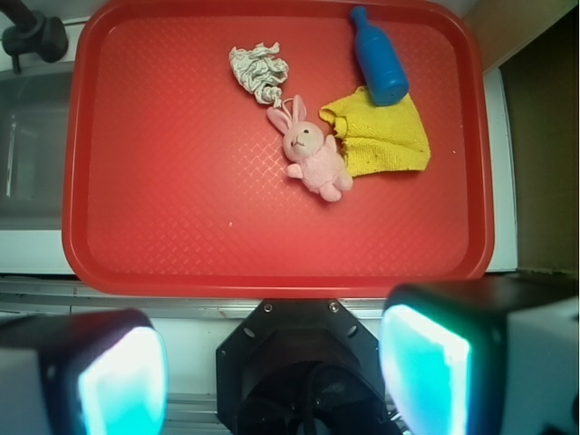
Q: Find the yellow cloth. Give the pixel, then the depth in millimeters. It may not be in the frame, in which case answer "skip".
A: (381, 140), 270mm
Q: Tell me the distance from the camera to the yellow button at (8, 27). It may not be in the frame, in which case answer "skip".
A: skip
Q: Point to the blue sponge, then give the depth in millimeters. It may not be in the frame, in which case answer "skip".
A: skip
